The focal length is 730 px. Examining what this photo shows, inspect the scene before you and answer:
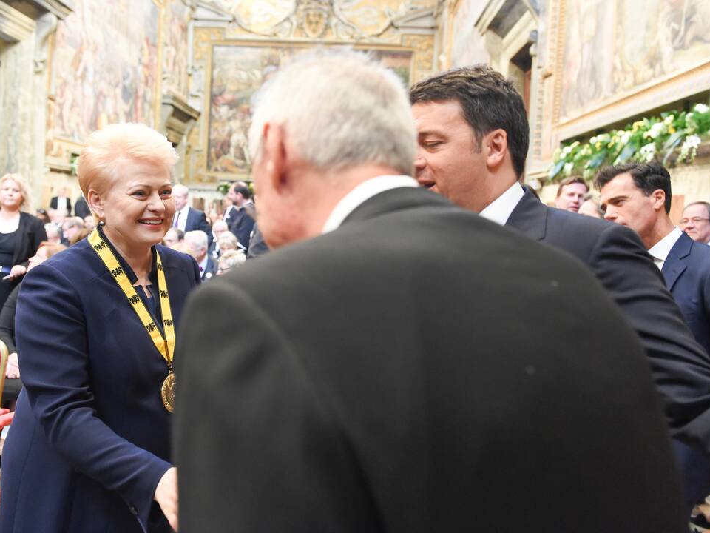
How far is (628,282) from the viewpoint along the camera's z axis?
5.81 ft

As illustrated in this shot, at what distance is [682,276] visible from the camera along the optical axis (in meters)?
3.39

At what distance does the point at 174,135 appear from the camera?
22.6m

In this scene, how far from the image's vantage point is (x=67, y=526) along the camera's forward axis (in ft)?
6.76

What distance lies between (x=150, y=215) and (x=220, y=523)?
5.50 feet

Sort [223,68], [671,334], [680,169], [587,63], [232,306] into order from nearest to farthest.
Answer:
1. [232,306]
2. [671,334]
3. [680,169]
4. [587,63]
5. [223,68]

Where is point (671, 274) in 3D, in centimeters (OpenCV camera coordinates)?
(149, 4, 342)

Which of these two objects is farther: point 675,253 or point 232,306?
point 675,253

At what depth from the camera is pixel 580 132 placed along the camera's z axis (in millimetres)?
9845

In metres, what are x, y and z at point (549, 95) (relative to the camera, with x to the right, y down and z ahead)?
(3.10, -2.73, 11.63)

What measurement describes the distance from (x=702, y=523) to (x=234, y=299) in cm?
465

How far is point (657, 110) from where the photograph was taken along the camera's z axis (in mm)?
7636

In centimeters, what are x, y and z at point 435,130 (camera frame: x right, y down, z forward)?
(22, -38, 203)

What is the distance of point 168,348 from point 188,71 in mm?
22894

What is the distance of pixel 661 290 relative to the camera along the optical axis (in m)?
1.77

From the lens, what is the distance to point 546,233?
194 cm

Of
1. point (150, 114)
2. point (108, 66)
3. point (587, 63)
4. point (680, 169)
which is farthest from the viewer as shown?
point (150, 114)

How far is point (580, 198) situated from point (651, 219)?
2.23 meters

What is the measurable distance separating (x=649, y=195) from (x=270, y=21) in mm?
22660

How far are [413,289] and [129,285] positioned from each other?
1.60m

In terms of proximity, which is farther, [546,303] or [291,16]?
[291,16]

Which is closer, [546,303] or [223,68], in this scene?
[546,303]

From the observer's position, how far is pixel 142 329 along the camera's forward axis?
2169mm
